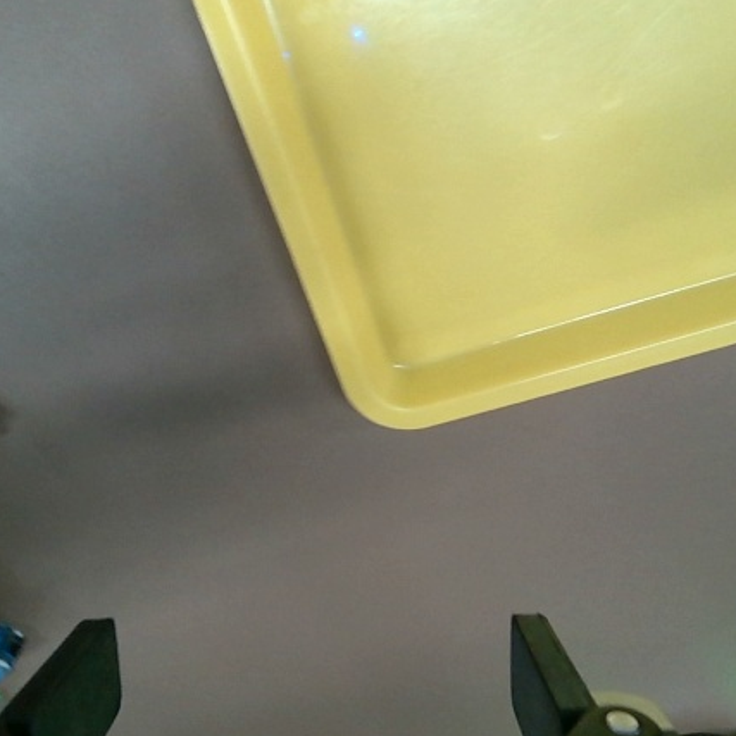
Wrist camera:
tool tip to the yellow tray at pixel column 545, row 180, distance please

Approx. 258 millimeters

